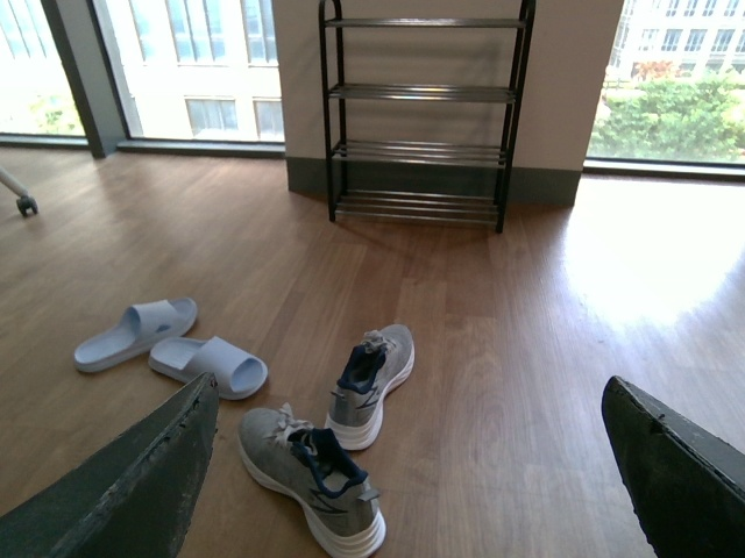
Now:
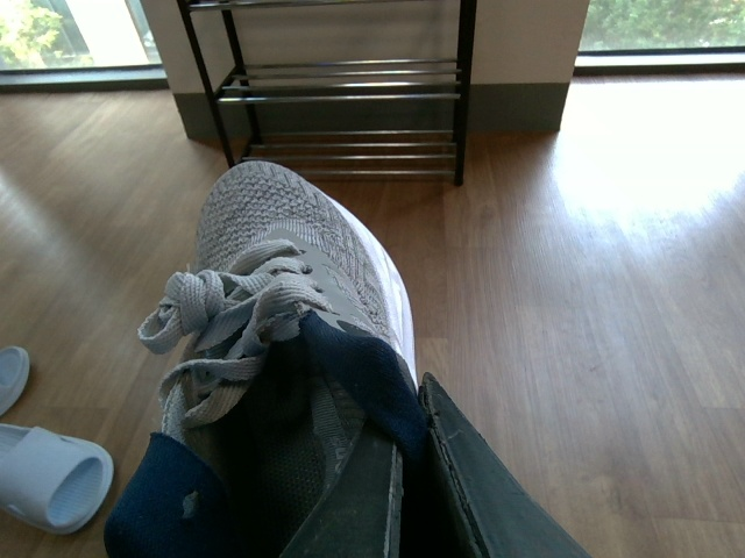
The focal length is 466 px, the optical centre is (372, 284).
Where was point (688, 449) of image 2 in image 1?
out of view
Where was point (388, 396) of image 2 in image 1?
on the gripper
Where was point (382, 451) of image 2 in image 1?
on the gripper
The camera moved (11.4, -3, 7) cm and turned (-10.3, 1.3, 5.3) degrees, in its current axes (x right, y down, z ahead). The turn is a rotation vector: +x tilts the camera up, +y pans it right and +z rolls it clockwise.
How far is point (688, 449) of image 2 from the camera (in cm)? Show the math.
In image 1: out of view, so can't triangulate
Depth ≈ 57.4 cm
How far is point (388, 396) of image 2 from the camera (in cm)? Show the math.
In image 1: it moves with the camera, so can't triangulate
Depth ≈ 8.0 cm
